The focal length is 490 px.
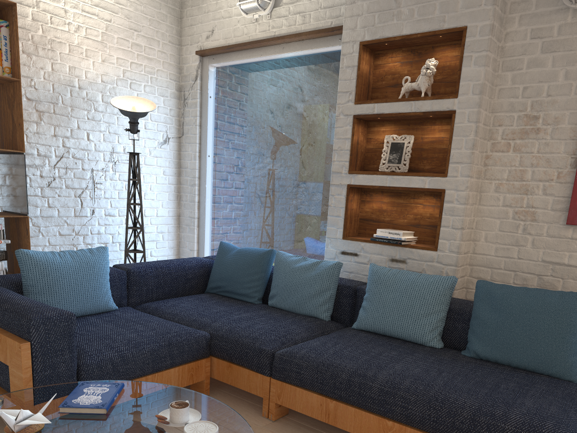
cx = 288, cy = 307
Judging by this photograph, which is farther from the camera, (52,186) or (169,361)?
(52,186)

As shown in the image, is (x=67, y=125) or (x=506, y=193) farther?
(x=67, y=125)

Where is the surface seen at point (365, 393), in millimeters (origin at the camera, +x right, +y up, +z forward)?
(347, -381, 2202)

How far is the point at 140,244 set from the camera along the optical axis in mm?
4417

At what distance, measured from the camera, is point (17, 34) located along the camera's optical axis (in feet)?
9.72

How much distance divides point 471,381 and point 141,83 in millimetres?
3587

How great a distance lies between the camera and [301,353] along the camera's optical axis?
2.48 meters

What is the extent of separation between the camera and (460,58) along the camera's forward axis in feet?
9.08

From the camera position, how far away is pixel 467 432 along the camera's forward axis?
6.34 ft

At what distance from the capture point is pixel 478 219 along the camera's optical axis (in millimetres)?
2999

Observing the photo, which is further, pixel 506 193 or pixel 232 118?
pixel 232 118

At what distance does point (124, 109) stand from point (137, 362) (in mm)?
2243

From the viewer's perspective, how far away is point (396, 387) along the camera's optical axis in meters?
2.15

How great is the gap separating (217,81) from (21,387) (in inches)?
128

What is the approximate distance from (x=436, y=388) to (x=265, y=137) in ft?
8.98

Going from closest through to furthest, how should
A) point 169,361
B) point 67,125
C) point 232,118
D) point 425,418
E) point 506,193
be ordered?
point 425,418 → point 169,361 → point 506,193 → point 67,125 → point 232,118

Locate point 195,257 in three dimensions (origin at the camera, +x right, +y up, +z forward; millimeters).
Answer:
(-714, 384, 3760)

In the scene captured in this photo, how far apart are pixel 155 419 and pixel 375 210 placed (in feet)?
7.54

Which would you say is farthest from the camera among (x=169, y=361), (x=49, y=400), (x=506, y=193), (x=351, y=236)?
(x=351, y=236)

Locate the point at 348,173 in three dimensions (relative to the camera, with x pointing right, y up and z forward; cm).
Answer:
(40, 91, 331)

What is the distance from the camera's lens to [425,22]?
9.37 feet

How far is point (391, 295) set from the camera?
277 cm

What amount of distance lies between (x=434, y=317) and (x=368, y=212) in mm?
1105
